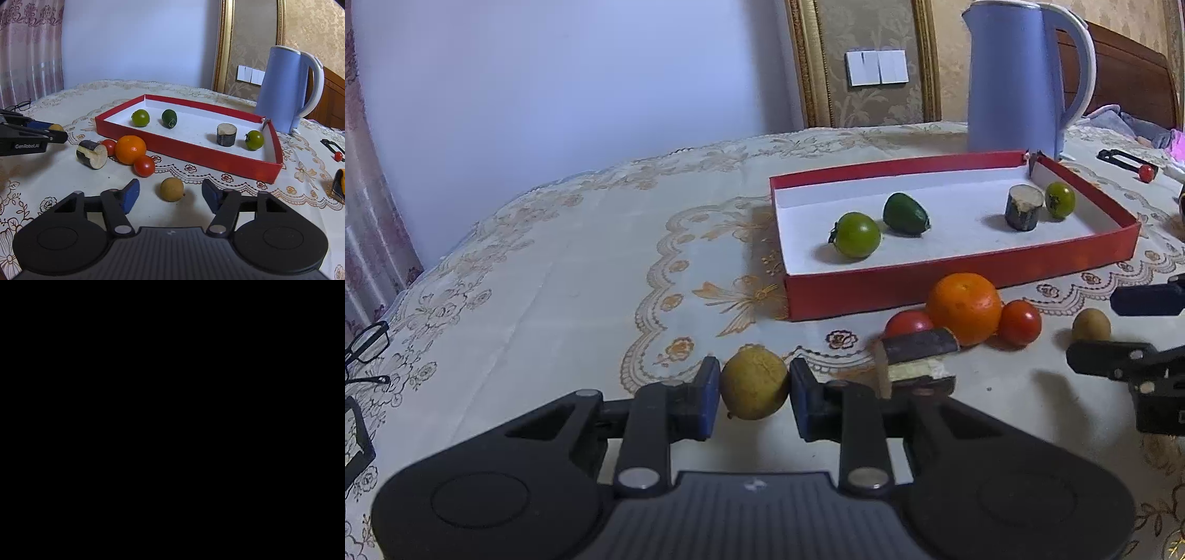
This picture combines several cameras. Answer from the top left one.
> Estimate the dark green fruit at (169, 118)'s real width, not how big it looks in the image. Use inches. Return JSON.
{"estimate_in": 1.3}
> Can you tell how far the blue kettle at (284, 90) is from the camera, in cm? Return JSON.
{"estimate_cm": 31.8}
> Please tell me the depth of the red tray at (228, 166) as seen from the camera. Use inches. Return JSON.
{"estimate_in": 8.1}
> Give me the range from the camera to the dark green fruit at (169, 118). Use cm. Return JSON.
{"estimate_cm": 30.7}
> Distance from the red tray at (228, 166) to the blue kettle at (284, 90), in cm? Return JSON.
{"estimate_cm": 29.0}
